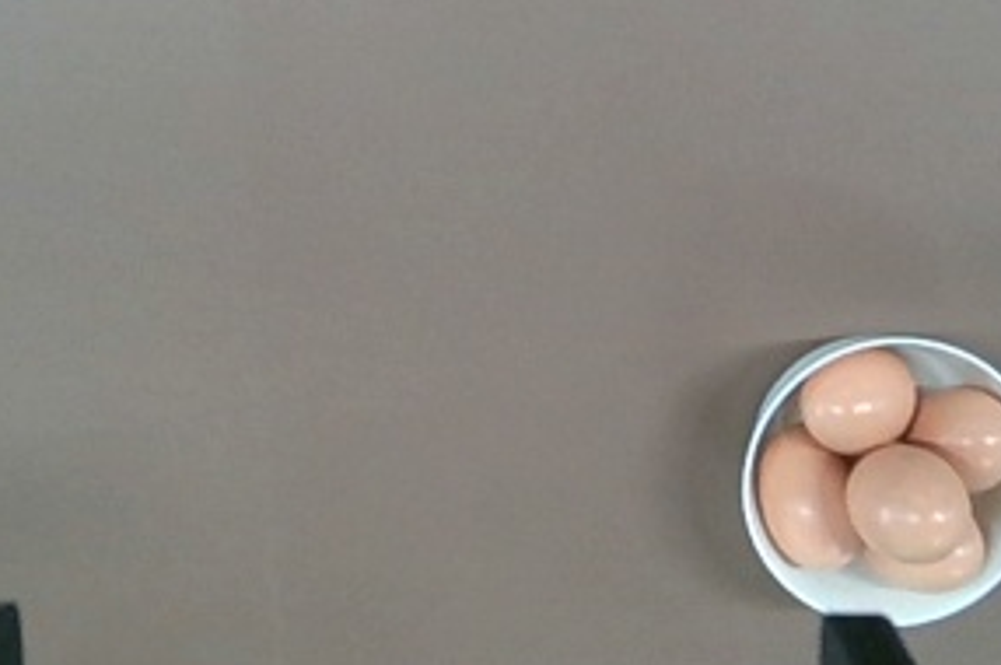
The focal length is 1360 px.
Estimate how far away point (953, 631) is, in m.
0.574
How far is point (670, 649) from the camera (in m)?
0.578
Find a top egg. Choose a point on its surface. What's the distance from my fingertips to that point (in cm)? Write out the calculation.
Where the fingertips would meet: at (433, 642), depth ≈ 16.4 cm
Top egg: at (859, 397), depth ≈ 51.7 cm
Forward = object depth - fingertip depth = 51.7 - 16.4 = 35.3 cm
Right of the fingertips ≈ 13.9 cm
Down from the fingertips ≈ 3.5 cm
Total distance = √(forward² + right² + down²) = √(35.3² + 13.9² + 3.5²) = 38.1 cm
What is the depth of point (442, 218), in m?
0.554
